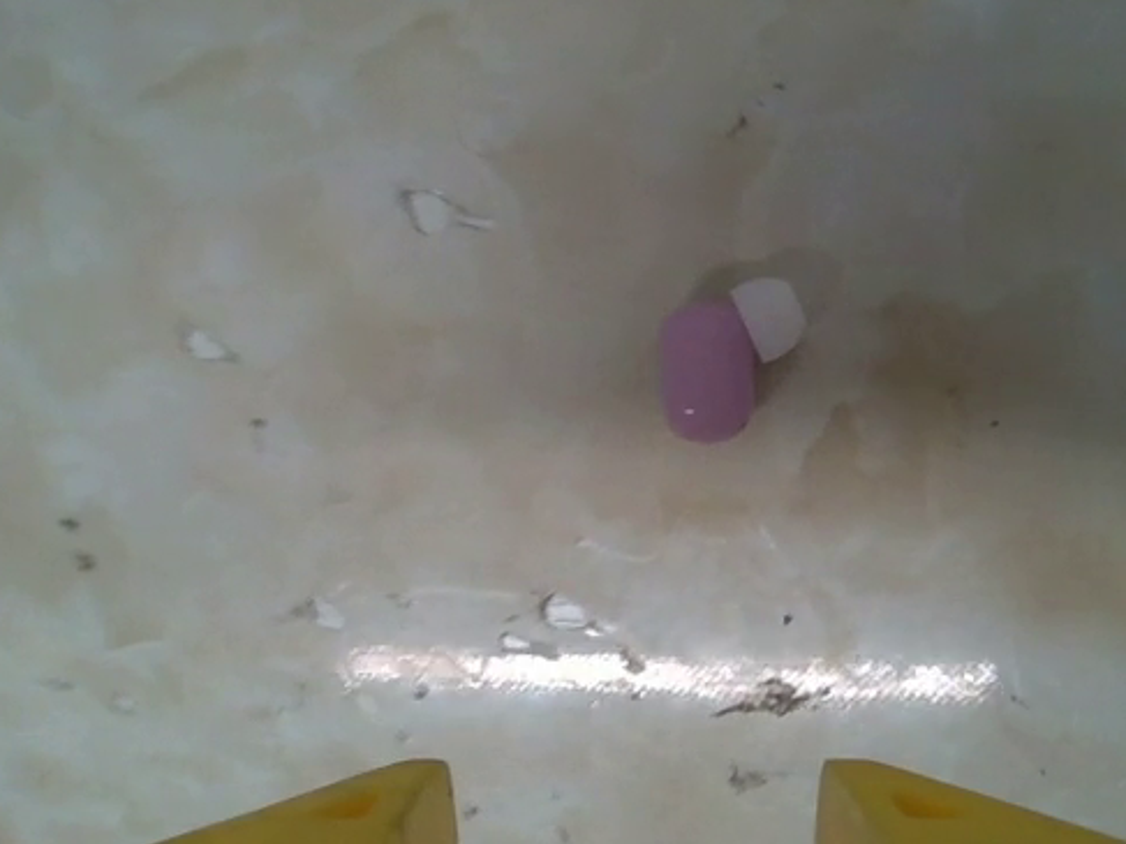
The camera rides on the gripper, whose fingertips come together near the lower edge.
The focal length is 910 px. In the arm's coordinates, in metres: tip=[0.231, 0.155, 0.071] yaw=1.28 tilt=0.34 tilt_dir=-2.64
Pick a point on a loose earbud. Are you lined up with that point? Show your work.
Loose earbud: at (713, 366)
Spot straight below the gripper: (727, 590)
Error right in the image ≈ 0.000 m
Error up in the image ≈ 0.040 m
Image right, in the arm's axes = (cos(yaw), sin(yaw)) = (cos(1.28), sin(1.28)) = (0.287, 0.958)
Image up, in the arm's axes = (-sin(yaw), cos(yaw)) = (-0.958, 0.287)
Move = error right × image right + error up × image up = 0.000 × (0.287, 0.958) + 0.040 × (-0.958, 0.287) = (-0.038, 0.011) m
Goal = tip + move = (0.231, 0.155) + (-0.038, 0.011) = (0.193, 0.166) m
Distance to move = √((-0.038)² + 0.011²) = 0.040 m
Lined up (within 0.02 m)? 0.040 ≥ 0.02, so no
